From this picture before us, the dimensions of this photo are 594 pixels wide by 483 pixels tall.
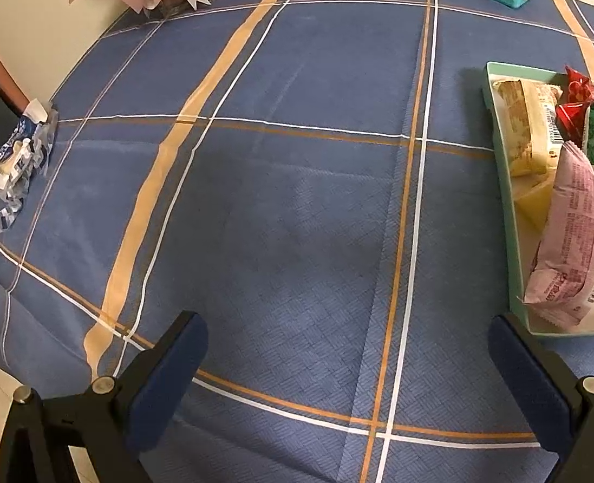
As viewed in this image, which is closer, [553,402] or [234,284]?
[553,402]

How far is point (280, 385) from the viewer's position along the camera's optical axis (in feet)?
0.66

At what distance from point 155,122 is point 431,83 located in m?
0.29

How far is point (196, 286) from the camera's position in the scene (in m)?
0.24

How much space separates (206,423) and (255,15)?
1.517 feet

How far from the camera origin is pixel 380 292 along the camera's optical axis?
20.9cm

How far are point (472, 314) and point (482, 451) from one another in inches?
3.64

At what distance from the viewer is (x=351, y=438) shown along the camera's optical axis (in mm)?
179

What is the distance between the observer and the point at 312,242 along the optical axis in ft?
0.77

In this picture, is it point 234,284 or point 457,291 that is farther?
point 234,284

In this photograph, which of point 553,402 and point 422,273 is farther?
point 422,273

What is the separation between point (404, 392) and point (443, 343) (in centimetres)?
3.9

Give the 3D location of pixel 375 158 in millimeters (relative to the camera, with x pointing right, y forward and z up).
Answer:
(60, 248, 64)

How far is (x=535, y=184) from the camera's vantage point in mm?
177

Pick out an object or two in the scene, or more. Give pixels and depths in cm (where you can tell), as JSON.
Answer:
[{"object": "crumpled blue-and-white wrapper", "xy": [20, 156]}, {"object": "green tray", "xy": [502, 194], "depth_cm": 20.3}, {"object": "desk", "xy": [293, 183], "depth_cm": 25.6}, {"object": "pink packet", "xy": [572, 237], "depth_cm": 13.5}]

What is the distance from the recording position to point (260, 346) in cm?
21.5

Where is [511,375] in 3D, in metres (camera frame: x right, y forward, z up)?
(0.063, 0.081, -0.043)

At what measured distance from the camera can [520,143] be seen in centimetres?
19.7
